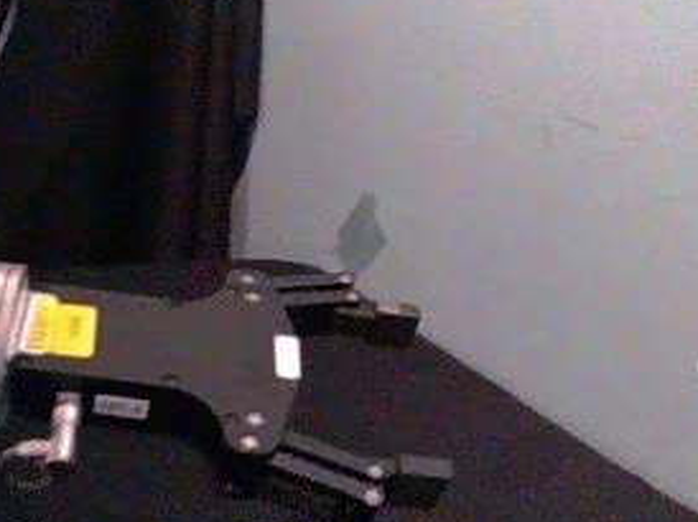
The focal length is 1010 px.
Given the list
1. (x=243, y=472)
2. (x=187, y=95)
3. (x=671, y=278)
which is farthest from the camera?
(x=187, y=95)

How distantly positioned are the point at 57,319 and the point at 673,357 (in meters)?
0.363

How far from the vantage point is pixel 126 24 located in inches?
36.66

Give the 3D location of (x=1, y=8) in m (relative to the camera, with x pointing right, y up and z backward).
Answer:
(-0.087, 0.063, -0.242)

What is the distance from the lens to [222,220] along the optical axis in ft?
3.310

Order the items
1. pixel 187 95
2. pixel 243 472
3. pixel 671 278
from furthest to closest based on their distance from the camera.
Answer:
pixel 187 95, pixel 671 278, pixel 243 472

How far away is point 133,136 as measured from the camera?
3.182 feet

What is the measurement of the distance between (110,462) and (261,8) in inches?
21.46

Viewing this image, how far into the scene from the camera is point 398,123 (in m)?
0.776

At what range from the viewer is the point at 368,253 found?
825 mm

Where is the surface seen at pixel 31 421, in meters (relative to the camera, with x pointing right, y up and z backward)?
(-0.110, -0.056, -0.336)

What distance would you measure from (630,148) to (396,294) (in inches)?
10.02

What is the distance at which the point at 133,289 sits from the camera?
0.766 metres

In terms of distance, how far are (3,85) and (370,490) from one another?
2.287 feet

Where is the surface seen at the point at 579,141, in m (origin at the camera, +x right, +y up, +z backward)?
(0.136, 0.072, -0.621)

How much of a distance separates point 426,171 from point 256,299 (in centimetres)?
40.2

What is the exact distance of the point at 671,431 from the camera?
0.573 m

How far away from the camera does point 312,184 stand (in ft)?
2.940

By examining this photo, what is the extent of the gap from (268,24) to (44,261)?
31.6 centimetres

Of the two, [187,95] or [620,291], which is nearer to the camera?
[620,291]

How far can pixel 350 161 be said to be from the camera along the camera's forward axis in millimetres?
840

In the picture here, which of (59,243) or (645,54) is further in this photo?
(59,243)
